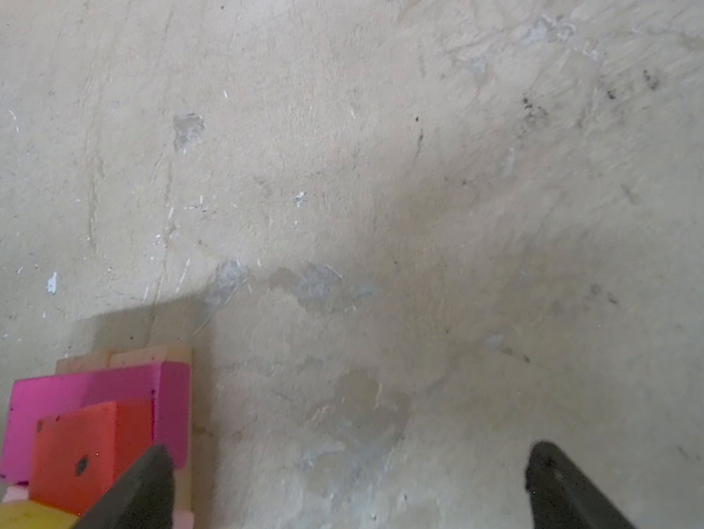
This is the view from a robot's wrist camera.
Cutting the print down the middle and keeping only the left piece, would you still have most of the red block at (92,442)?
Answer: yes
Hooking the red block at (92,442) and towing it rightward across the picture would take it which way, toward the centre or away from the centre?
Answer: toward the centre
